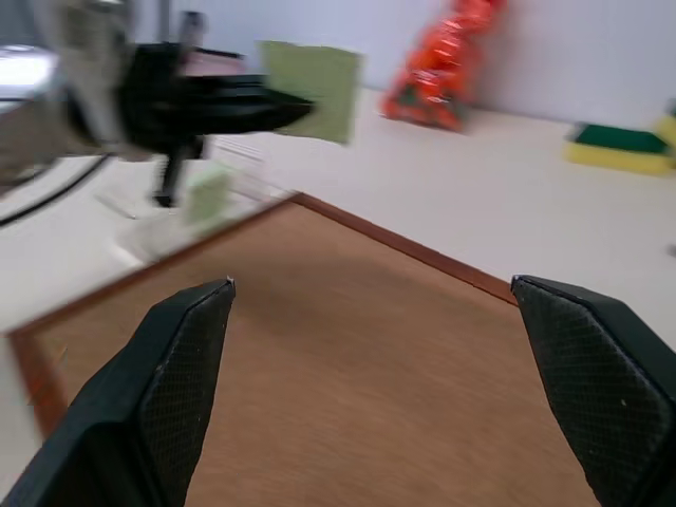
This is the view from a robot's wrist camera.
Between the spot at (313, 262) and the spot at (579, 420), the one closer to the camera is the spot at (579, 420).
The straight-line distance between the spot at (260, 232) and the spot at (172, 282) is 9.1 cm.
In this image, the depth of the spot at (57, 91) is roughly 22.6 cm.
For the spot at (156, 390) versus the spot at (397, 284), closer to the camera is the spot at (156, 390).
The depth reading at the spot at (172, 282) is 33.3 cm.
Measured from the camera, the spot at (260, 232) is 38.4 cm away.
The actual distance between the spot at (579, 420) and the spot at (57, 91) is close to 27.5 cm.
